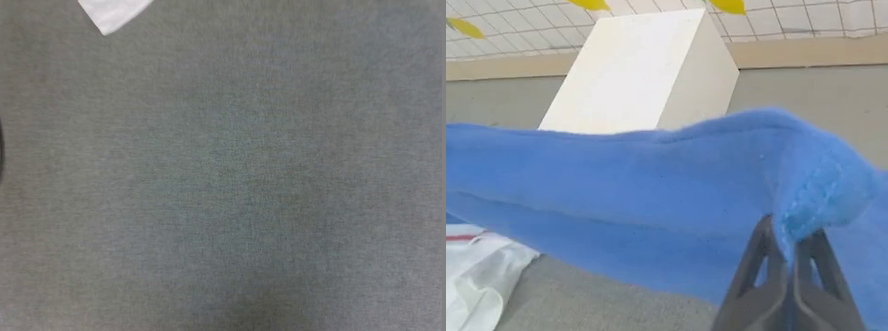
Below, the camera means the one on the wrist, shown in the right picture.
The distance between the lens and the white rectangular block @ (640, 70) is 73.4 centimeters.
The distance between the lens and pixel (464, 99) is 124.3 centimeters.
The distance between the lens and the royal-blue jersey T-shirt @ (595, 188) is 16.8 centimeters.
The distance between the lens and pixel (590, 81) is 78.2 centimeters.
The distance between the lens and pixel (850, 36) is 67.3 centimeters.
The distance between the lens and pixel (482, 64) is 117.3 centimeters.
